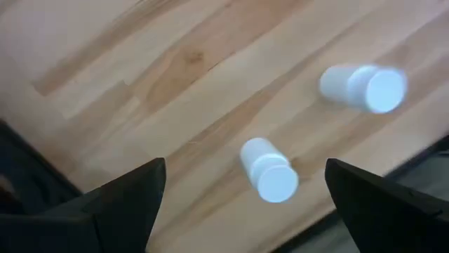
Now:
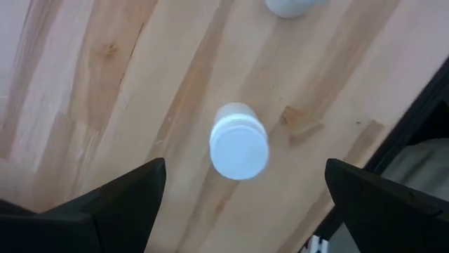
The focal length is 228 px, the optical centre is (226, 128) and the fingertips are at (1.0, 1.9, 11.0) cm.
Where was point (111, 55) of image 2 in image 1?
[195, 61]
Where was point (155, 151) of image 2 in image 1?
[187, 147]
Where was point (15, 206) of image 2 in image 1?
[25, 143]
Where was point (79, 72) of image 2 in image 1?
[160, 60]
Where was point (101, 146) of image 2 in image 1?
[143, 124]
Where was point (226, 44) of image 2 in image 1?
[278, 98]
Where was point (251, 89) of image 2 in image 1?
[279, 136]
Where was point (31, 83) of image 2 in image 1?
[117, 45]
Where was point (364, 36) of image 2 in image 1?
[360, 134]
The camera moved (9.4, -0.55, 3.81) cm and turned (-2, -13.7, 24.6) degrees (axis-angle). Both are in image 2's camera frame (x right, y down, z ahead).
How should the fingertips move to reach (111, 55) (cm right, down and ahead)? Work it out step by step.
In image 1: (195, 61)
Lens distortion: small
With the camera's turn undone = (195, 61) rotated by (2, 13.7, -24.6) degrees = (221, 61)
Parallax in x = 221 − 111 = 110 px
Pixels from centre = 221 − 226 = -5 px
Depth = (focal length × move right − pixels from centre × move ahead) / parallax = (228 × 9.4 − (-5) × 3.81) / 110 = (2143.2 − (-19.05)) / 110 = 2162.25 / 110 = 19.7 cm
Right of the camera ≈ -10.1 cm
Down from the camera ≈ -6.4 cm
From the fingertips = (right, down, depth) − fingertips = (-10.1, -6.4, 19.7) − (1.0, 1.9, 11.0) = (-11.1, -8.3, 8.7) cm
Between the fingers? no
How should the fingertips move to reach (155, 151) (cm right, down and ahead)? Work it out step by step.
In image 1: (187, 147)
Lens distortion: small
With the camera's turn undone = (187, 147) rotated by (2, 13.7, -24.6) degrees = (250, 142)
Parallax in x = 250 − 155 = 95 px
Pixels from centre = 250 − 226 = 24 px
Depth = (focal length × move right − pixels from centre × move ahead) / parallax = (228 × 9.4 − 24 × 3.81) / 95 = (2143.2 − 91.44) / 95 = 2051.76 / 95 = 21.6 cm
Right of the camera = (x − centre x) × depth / focal length = (155 − 226) × 21.6 / 228 = -6.7 cm
Down from the camera = (y − centre y) × depth / focal length = (151 − 128) × 21.6 / 228 = 2.2 cm
From the fingertips = (right, down, depth) − fingertips = (-6.7, 2.2, 21.6) − (1.0, 1.9, 11.0) = (-7.7, 0.3, 10.6) cm
Between the fingers? no
